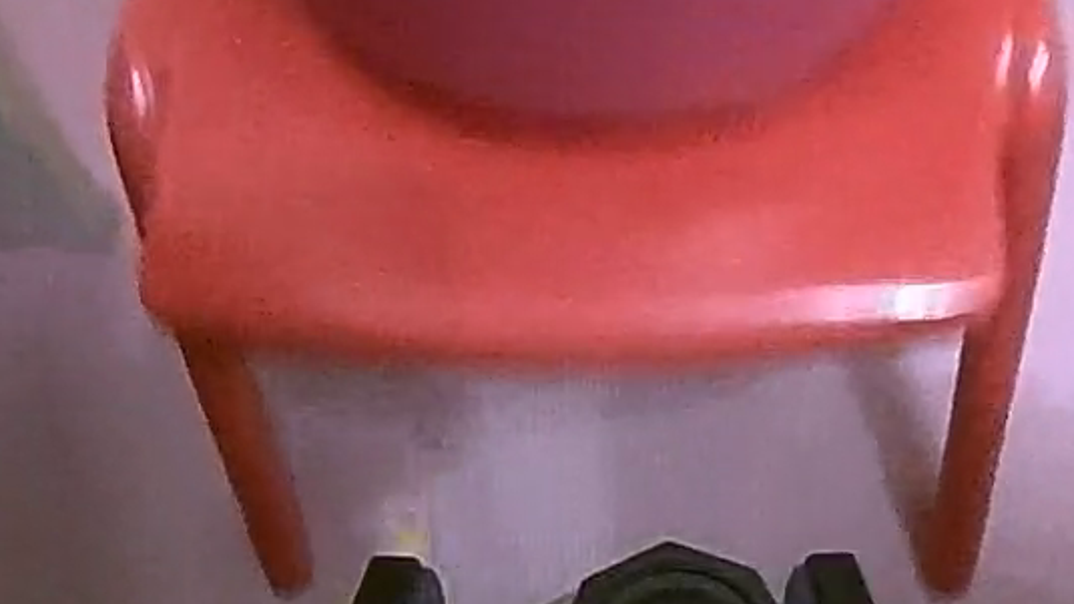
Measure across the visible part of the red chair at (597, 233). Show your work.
Real size ≈ 27.6 cm
Opposite edges: (133, 233), (1046, 233)
Size in the image = 1046 − 133 = 913 px
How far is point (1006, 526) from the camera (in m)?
0.544
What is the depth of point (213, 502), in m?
0.577
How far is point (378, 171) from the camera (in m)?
0.337
